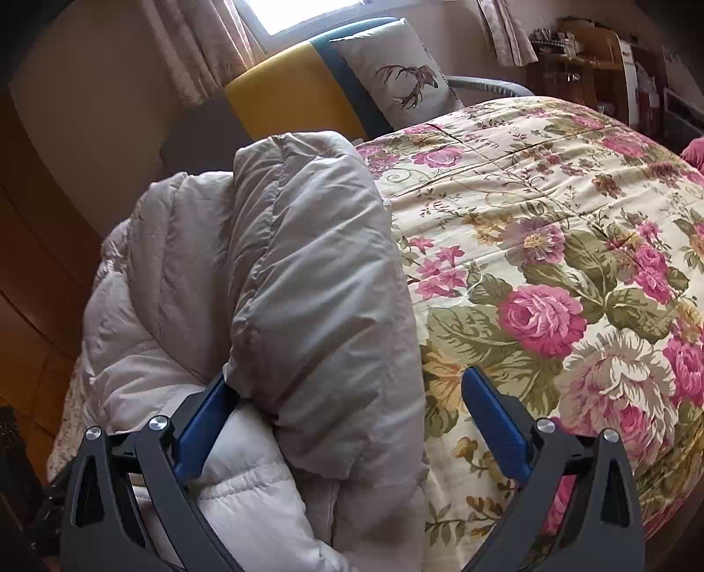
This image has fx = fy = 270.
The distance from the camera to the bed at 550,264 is 152 mm.
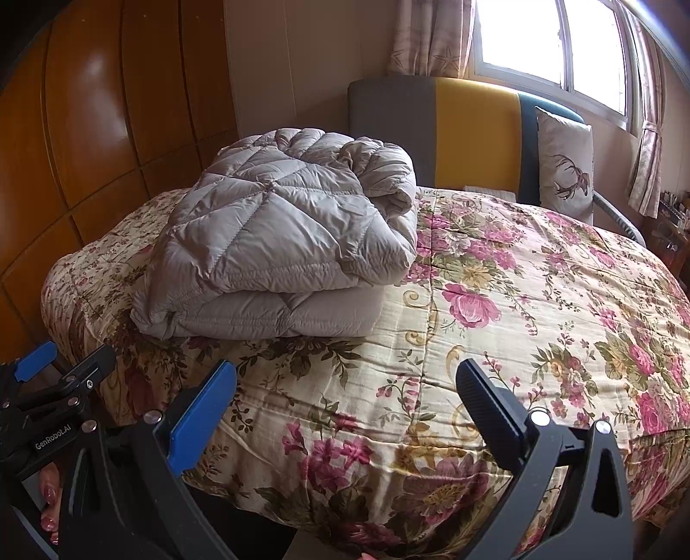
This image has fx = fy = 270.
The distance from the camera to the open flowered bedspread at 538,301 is 254 mm.
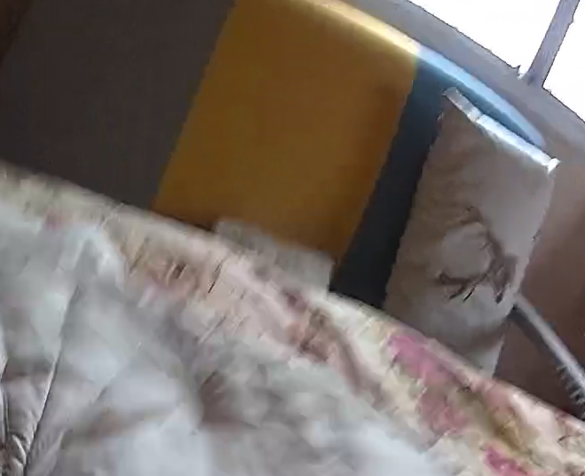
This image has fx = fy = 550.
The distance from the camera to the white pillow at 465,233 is 1018 mm.
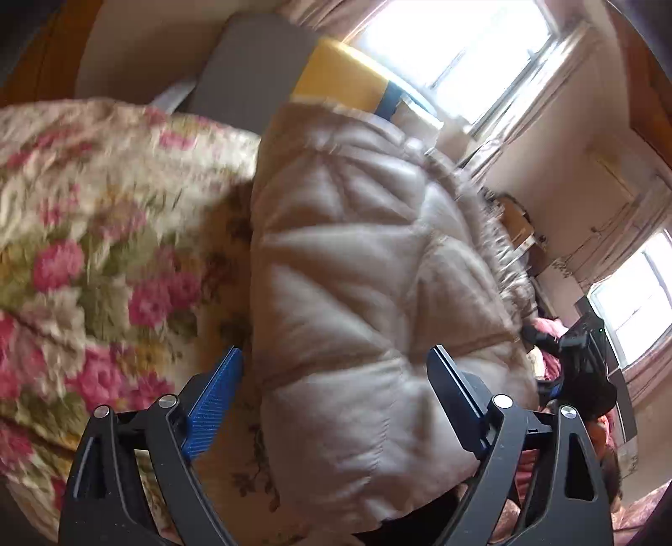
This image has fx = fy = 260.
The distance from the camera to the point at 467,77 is 1180 mm.
